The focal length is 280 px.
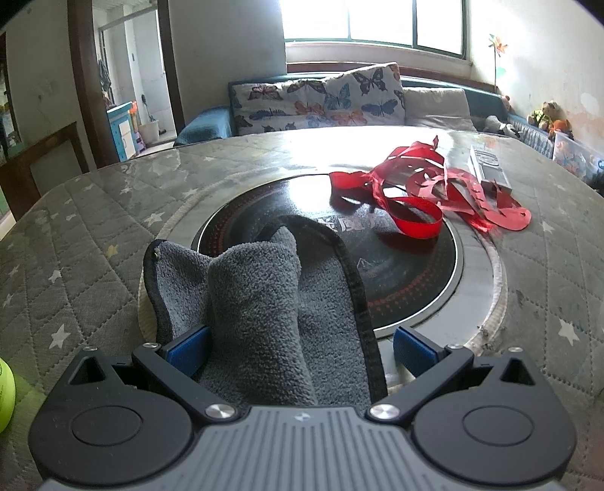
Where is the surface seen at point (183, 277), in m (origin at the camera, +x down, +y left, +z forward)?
(0.010, 0.074, 0.167)

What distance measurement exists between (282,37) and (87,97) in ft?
4.795

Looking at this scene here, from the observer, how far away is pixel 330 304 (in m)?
0.160

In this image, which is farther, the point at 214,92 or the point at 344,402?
the point at 214,92

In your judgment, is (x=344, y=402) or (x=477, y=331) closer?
(x=344, y=402)

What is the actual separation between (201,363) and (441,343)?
124 millimetres

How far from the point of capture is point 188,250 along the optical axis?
178 mm

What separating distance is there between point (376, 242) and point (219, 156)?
0.930 feet

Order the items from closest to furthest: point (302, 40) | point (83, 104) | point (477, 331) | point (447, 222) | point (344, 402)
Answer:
1. point (344, 402)
2. point (477, 331)
3. point (447, 222)
4. point (83, 104)
5. point (302, 40)

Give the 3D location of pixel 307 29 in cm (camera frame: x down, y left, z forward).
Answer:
(-206.0, -5.8, 186.5)

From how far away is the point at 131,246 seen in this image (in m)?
0.219

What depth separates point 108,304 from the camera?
167mm

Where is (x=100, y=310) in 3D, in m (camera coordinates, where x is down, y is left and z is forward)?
(0.036, 0.145, 0.163)

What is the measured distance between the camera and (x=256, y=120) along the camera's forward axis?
1447mm

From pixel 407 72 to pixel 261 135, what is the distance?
2.125m

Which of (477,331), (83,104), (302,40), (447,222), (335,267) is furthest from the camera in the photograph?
(302,40)

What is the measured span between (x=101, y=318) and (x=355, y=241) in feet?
0.642

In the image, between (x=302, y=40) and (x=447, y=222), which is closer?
(x=447, y=222)

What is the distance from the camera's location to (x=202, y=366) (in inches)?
4.47

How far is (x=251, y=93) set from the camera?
1.412 metres

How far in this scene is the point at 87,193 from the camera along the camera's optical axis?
0.348 metres

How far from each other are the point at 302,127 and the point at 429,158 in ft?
4.372

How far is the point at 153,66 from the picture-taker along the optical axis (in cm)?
283.4
